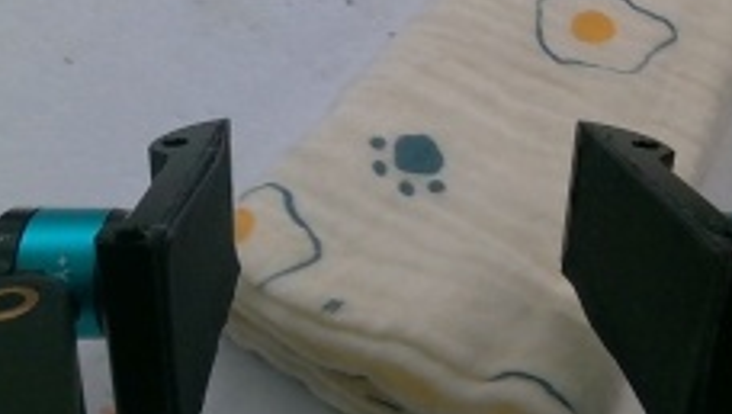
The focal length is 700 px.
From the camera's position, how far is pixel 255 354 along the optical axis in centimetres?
13.3

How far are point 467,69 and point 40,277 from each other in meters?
0.10

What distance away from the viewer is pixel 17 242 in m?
0.07

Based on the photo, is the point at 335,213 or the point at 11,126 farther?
the point at 11,126

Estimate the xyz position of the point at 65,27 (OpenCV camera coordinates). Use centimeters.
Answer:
(-7.9, -4.8, 17.6)

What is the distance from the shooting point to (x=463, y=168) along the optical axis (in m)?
0.14

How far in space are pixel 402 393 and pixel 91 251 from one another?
5.9cm

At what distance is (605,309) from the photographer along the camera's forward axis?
9.2 cm

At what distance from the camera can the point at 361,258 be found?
0.12 metres

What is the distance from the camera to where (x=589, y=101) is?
142 millimetres

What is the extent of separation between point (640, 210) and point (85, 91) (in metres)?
0.13

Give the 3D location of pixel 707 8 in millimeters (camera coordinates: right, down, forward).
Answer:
(81, -47, 164)

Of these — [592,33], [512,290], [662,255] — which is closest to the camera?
[662,255]

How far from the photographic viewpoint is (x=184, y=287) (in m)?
0.07

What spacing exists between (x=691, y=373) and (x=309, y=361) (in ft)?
0.22

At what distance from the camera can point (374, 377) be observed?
11.7 cm

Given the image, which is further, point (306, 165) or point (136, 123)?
point (136, 123)

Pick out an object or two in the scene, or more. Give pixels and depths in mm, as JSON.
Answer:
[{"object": "cloth", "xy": [489, 239], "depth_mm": 122}]
